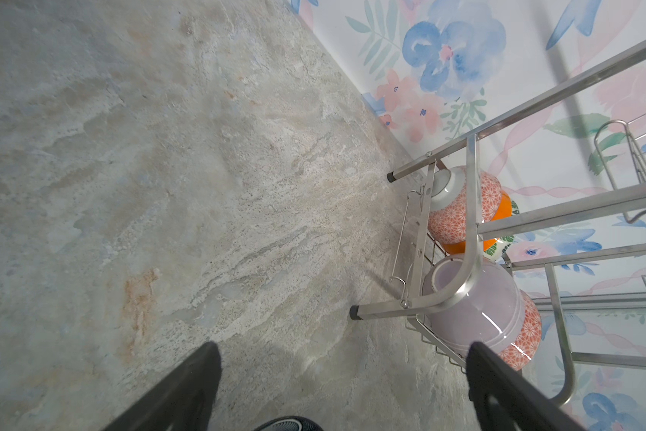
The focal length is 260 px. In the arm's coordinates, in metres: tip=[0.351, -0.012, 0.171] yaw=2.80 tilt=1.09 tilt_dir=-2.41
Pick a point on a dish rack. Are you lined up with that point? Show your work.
Dish rack: pixel (580, 210)
Going straight down, the gripper lands at: (205, 345)
Offset right in the picture ≈ 0.184 m
Offset up in the picture ≈ 0.087 m
Picture right, in the arm's axes = (cos(yaw), sin(yaw)) = (cos(2.80), sin(2.80)) = (-0.942, 0.335)
Picture up, in the arm's axes = (-sin(yaw), cos(yaw)) = (-0.335, -0.942)
Move = offset right * picture right + offset up * picture up = 0.184 * (-0.942, 0.335) + 0.087 * (-0.335, -0.942) = (-0.202, -0.020) m
Goal = tip + move = (0.351, -0.012) + (-0.202, -0.020) = (0.149, -0.032) m
Length of the move = sqrt((-0.202)^2 + (-0.020)^2) = 0.203 m
Lined up (within 0.02 m)? 0.203 >= 0.02, so no
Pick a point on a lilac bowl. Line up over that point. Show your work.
Lilac bowl: pixel (473, 310)
Going straight down, the gripper lands at: (205, 345)
Offset right in the picture ≈ 0.222 m
Offset up in the picture ≈ 0.027 m
Picture right, in the arm's axes = (cos(yaw), sin(yaw)) = (cos(2.80), sin(2.80)) = (-0.942, 0.335)
Picture up, in the arm's axes = (-sin(yaw), cos(yaw)) = (-0.335, -0.942)
Move = offset right * picture right + offset up * picture up = 0.222 * (-0.942, 0.335) + 0.027 * (-0.335, -0.942) = (-0.218, 0.049) m
Goal = tip + move = (0.351, -0.012) + (-0.218, 0.049) = (0.133, 0.037) m
Length of the move = sqrt((-0.218)^2 + 0.049^2) = 0.223 m
Lined up before the move (within 0.02 m)? 0.223 >= 0.02, so no
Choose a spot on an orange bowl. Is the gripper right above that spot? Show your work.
Orange bowl: pixel (501, 207)
Going straight down, the gripper lands at: (205, 345)
Offset right in the picture ≈ 0.289 m
Offset up in the picture ≈ 0.147 m
Picture right, in the arm's axes = (cos(yaw), sin(yaw)) = (cos(2.80), sin(2.80)) = (-0.942, 0.335)
Picture up, in the arm's axes = (-sin(yaw), cos(yaw)) = (-0.335, -0.942)
Move = offset right * picture right + offset up * picture up = 0.289 * (-0.942, 0.335) + 0.147 * (-0.335, -0.942) = (-0.321, -0.042) m
Goal = tip + move = (0.351, -0.012) + (-0.321, -0.042) = (0.030, -0.054) m
Length of the move = sqrt((-0.321)^2 + (-0.042)^2) = 0.324 m
Lined up (within 0.02 m)? 0.324 >= 0.02, so no
